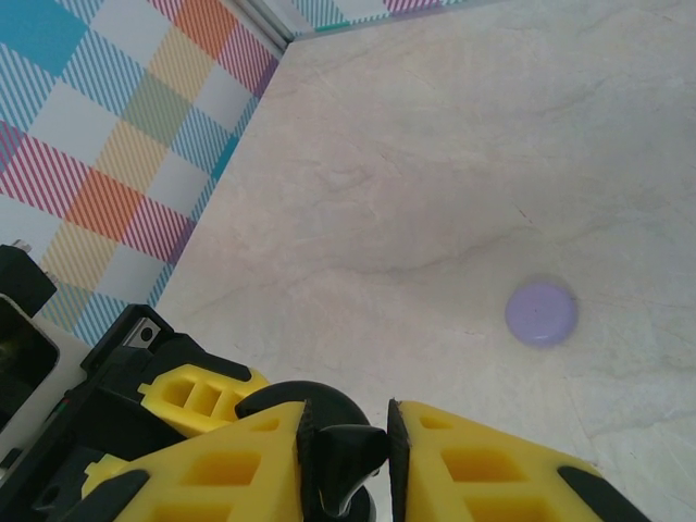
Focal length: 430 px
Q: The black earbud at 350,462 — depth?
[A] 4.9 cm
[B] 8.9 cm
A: B
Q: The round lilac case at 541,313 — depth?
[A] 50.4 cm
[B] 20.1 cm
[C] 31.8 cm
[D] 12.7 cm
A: C
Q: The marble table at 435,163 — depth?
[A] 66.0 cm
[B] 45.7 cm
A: B
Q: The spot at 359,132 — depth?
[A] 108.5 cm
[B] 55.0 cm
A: B
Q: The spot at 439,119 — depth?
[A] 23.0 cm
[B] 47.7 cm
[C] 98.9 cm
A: B
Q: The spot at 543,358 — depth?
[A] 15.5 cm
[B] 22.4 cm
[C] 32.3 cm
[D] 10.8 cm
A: C
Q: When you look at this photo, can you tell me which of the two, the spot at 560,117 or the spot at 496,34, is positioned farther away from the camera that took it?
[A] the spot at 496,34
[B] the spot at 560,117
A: A
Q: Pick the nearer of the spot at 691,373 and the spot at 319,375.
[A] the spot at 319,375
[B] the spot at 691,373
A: B
